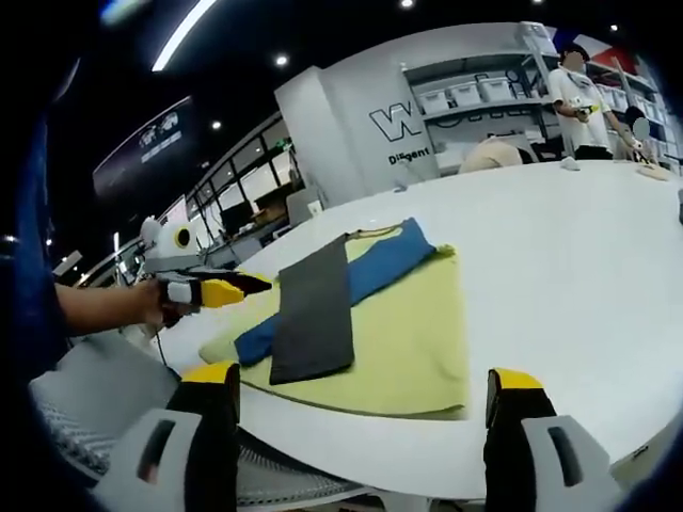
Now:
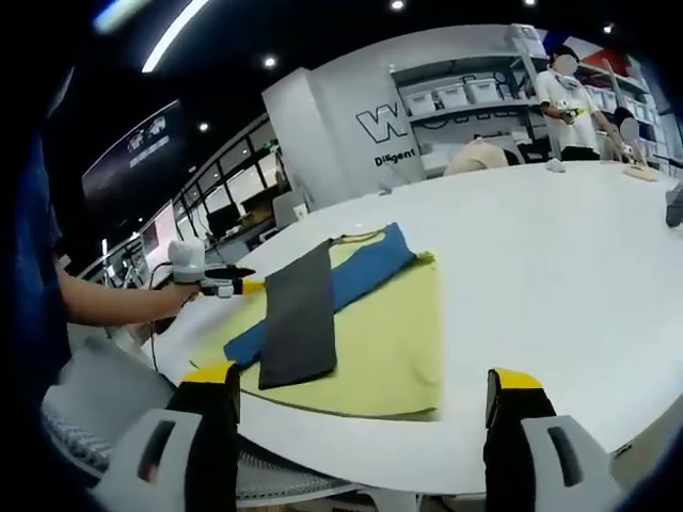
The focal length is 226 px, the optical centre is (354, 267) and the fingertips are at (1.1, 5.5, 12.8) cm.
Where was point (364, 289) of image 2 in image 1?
[382, 283]
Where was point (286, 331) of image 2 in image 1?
[300, 325]
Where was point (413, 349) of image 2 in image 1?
[435, 343]
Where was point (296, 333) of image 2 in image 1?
[310, 327]
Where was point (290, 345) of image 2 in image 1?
[304, 339]
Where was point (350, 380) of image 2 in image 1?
[368, 375]
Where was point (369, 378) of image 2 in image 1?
[389, 373]
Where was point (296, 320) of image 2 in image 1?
[310, 314]
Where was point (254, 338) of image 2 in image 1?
[266, 333]
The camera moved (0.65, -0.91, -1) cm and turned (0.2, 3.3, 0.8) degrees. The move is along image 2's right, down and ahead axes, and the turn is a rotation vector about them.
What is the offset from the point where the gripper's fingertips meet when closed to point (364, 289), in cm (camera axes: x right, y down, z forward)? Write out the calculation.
In image 1: (382, 283)
Lens distortion: small
Without the rotation = (382, 283) rotated by (-0.2, -3.3, -0.8) degrees = (369, 283)
Parallax in y = 283 − 289 = -6 px, too small to triangulate
Depth by eye ≈ 30.4 cm
Right of the camera = (x − centre x) × depth / focal length = (364 − 354) × 30.4 / 226 = 1.3 cm
Down from the camera = (y − centre y) × depth / focal length = (289 − 267) × 30.4 / 226 = 3.0 cm
Offset = (right, down, depth) − fingertips = (1.3, 3.0, 30.4) − (1.1, 5.5, 12.8) = (0.2, -2.5, 17.6) cm
Would the fingertips close on that exact spot? no
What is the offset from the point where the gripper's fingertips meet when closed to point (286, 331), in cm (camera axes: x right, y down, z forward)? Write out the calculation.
In image 1: (300, 325)
Lens distortion: small
Without the rotation = (300, 325) rotated by (-0.2, -3.3, -0.8) degrees = (287, 328)
Parallax in y = 328 − 331 = -3 px, too small to triangulate
Depth by eye ≈ 27.4 cm
Right of the camera ≈ -8.8 cm
Down from the camera ≈ 8.3 cm
Offset = (right, down, depth) − fingertips = (-8.8, 8.3, 27.4) − (1.1, 5.5, 12.8) = (-9.9, 2.8, 14.6) cm
Would the fingertips close on that exact spot? no
